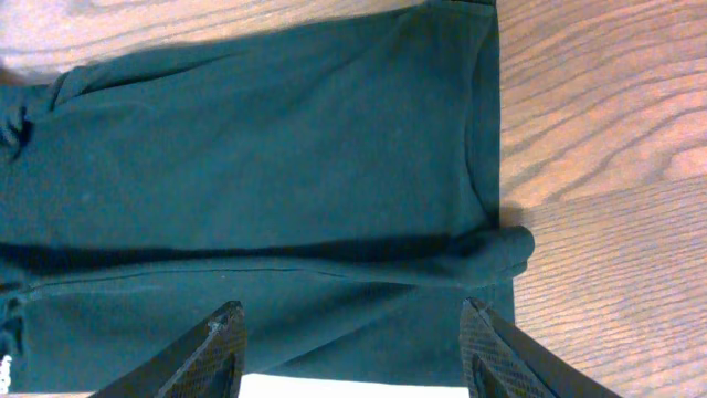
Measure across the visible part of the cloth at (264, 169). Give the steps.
Actual size ~ 26.7 cm
Opposite edges: (262, 35), (268, 372)
Size in the image = sqrt((268 - 262)**2 + (372 - 35)**2) = 337 px
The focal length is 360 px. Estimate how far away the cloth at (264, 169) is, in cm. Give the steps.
Depth = focal length * actual size / size in the image = 360 * 26.7 / 337 = 28.5 cm
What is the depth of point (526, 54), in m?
0.255
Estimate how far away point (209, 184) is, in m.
0.291
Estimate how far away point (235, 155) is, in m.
0.287
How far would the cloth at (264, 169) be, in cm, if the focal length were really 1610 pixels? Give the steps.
Depth = focal length * actual size / size in the image = 1610 * 26.7 / 337 = 127.6 cm
